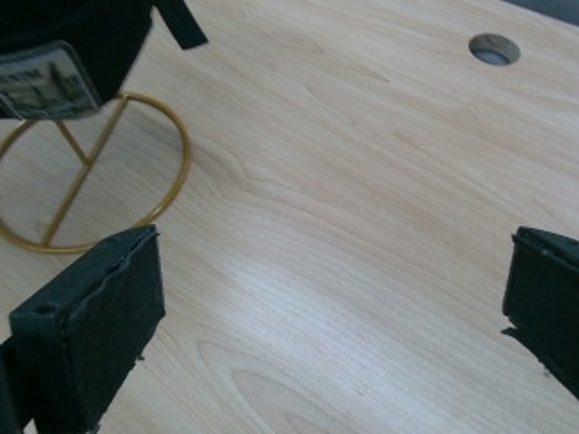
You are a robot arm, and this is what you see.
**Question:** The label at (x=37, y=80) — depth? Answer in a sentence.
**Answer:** From the viewpoint of this photo, the label at (x=37, y=80) is 152 millimetres away.

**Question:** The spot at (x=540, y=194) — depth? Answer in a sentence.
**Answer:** From the viewpoint of this photo, the spot at (x=540, y=194) is 295 millimetres away.

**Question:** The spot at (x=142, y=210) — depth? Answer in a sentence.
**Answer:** From the viewpoint of this photo, the spot at (x=142, y=210) is 293 millimetres away.

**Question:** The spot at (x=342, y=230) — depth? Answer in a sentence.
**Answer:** From the viewpoint of this photo, the spot at (x=342, y=230) is 281 millimetres away.

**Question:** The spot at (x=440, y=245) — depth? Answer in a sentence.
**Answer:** From the viewpoint of this photo, the spot at (x=440, y=245) is 275 millimetres away.

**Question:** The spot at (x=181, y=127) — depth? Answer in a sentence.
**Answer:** From the viewpoint of this photo, the spot at (x=181, y=127) is 331 millimetres away.

